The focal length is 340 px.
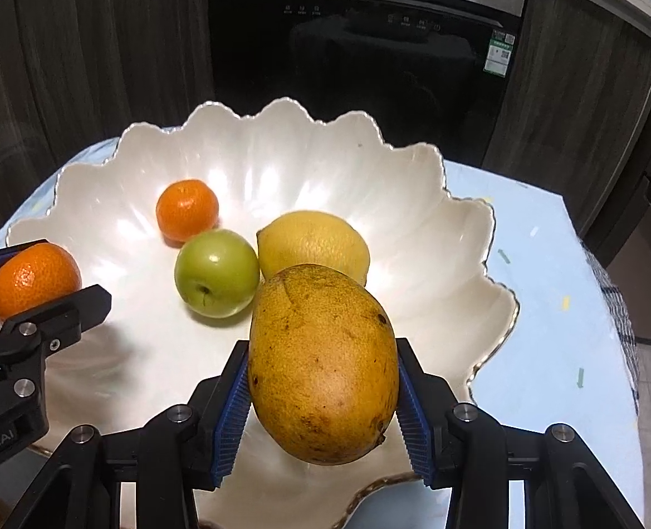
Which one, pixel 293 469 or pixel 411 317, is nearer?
pixel 293 469

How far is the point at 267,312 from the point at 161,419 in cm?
5.0

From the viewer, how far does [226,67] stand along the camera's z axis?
0.61 meters

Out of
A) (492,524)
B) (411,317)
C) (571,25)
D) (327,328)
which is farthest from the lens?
(571,25)

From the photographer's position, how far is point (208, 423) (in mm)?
74

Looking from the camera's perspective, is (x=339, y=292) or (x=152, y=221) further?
(x=152, y=221)

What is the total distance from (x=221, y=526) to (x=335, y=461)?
47 mm

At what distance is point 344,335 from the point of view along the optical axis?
0.10 metres

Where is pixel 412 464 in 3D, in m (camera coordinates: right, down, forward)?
(0.024, 0.054, 0.080)

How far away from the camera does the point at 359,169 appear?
9.67 inches

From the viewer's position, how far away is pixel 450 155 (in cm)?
65.0

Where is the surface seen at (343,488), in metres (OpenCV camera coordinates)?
(0.007, 0.078, 0.102)

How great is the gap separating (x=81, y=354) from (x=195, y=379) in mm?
70

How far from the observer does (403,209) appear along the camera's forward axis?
22.2 centimetres

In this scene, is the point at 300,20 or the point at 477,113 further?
the point at 477,113

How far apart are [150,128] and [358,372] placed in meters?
0.24

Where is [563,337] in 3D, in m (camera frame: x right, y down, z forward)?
(0.167, 0.052, 0.194)

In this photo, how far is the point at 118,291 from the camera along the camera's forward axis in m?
0.20

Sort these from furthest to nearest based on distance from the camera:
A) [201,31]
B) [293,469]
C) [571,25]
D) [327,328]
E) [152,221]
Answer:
1. [201,31]
2. [571,25]
3. [152,221]
4. [293,469]
5. [327,328]

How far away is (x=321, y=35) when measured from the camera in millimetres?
530

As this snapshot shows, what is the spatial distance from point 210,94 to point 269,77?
150 mm

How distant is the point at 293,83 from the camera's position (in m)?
0.62

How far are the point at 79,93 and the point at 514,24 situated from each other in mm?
709
